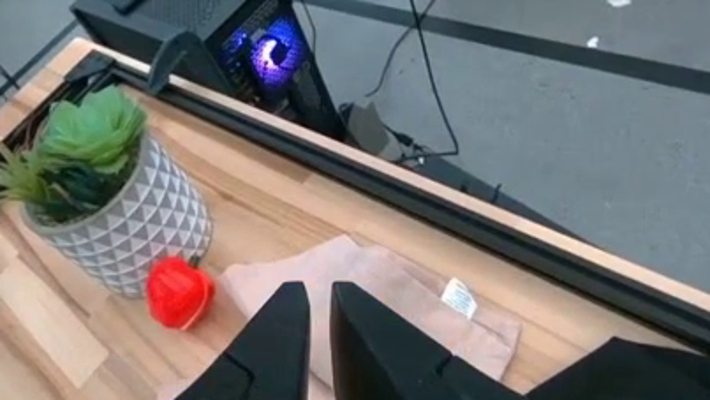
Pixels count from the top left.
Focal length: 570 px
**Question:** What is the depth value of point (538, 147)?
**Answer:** It's roughly 157.1cm from the lens.

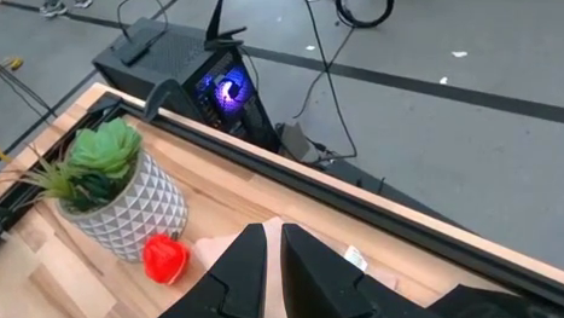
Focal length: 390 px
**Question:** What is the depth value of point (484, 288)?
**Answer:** It's roughly 40.4cm from the lens.

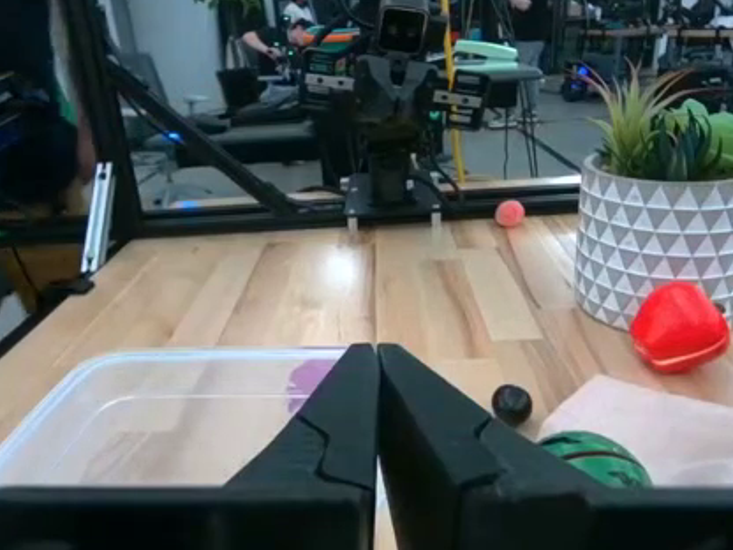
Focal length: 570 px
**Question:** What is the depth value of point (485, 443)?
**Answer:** It's roughly 6.9cm from the lens.

